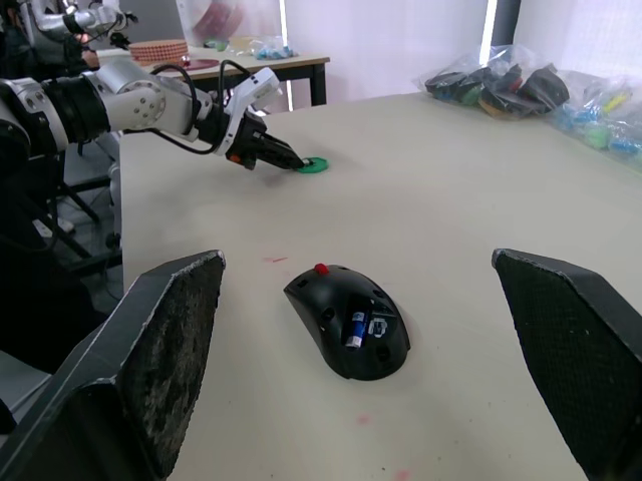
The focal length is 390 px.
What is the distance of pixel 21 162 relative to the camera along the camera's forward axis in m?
0.35

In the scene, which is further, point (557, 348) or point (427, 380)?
point (427, 380)

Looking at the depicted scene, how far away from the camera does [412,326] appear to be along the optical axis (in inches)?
11.16

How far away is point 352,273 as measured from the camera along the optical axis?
29.5 cm

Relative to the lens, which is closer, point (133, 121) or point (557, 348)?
point (557, 348)

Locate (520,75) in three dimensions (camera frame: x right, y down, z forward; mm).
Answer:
(375, -301, 729)

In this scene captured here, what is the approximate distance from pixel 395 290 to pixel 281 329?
0.10 m

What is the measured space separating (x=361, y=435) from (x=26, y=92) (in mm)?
389

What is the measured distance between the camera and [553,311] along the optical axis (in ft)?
0.25

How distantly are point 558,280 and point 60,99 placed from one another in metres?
0.43

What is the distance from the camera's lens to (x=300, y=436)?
0.705 feet

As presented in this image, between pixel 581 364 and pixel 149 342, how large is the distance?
7.4 cm

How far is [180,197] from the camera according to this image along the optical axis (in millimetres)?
479

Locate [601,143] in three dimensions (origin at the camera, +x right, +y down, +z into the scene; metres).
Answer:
(0.410, -0.135, 0.566)

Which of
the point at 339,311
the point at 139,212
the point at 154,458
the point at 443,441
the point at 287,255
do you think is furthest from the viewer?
the point at 139,212

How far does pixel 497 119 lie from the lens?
70.0cm

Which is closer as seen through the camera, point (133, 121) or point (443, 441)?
point (443, 441)

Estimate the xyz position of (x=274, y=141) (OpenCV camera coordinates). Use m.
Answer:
(-0.058, -0.123, 0.508)

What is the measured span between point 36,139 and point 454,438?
40.8 cm

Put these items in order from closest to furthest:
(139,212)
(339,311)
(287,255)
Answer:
(339,311) < (287,255) < (139,212)

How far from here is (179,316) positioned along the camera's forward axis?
7.3 cm

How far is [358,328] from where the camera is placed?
0.826ft

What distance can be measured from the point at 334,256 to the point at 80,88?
290 millimetres
